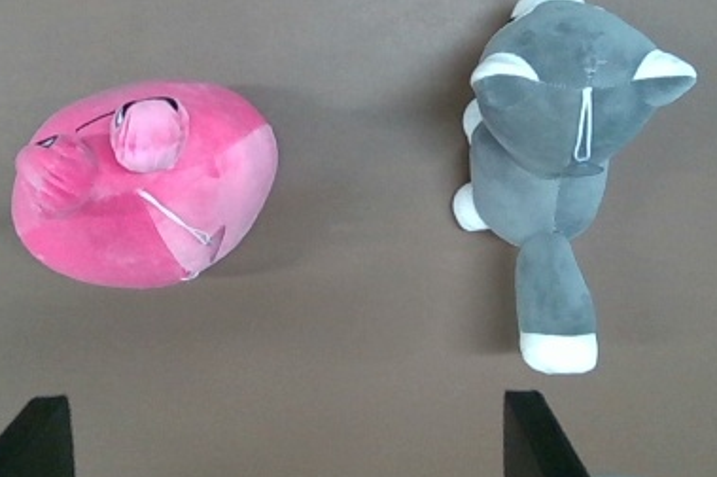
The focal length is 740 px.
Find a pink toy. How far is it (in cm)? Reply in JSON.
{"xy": [146, 178], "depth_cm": 45.0}
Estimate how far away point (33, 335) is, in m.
0.616
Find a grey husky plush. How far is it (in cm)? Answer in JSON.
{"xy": [566, 84], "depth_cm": 45.1}
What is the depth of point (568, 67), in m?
0.451
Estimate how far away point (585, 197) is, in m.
0.515
